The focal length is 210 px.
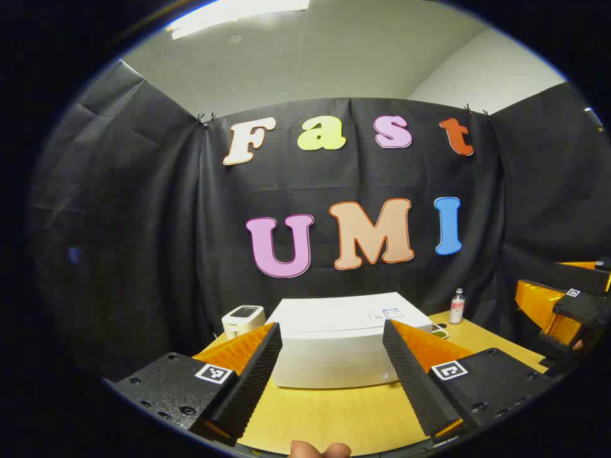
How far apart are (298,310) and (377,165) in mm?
745

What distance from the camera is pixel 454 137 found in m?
0.78

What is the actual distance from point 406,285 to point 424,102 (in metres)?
1.17

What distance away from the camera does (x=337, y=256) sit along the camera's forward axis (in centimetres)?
82.9

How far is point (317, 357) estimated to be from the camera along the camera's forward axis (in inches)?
14.58

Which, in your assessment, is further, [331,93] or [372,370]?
[331,93]

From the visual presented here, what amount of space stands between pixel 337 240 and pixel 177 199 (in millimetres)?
773

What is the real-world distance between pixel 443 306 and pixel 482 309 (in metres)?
0.28

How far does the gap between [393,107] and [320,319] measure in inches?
45.98

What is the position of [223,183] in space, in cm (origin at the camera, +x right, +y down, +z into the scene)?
(-40.8, -25.1, 92.0)

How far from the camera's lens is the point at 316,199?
86.1cm

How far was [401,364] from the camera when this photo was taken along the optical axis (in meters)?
0.08

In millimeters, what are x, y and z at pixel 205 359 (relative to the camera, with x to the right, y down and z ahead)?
(-58, 80, 80)

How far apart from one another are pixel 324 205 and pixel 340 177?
16.5cm

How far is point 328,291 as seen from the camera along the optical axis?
82.3 cm

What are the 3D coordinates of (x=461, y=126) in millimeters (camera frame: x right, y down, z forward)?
(871, -698, 772)

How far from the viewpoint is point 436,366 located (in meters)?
0.06

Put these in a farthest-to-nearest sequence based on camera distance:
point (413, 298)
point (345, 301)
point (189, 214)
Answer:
point (189, 214) → point (413, 298) → point (345, 301)

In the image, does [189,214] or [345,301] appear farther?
[189,214]

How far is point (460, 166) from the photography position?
30.55 inches

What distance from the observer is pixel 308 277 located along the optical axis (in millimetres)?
839

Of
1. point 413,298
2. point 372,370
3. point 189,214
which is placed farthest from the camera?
point 189,214

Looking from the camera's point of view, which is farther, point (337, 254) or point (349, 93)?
point (349, 93)
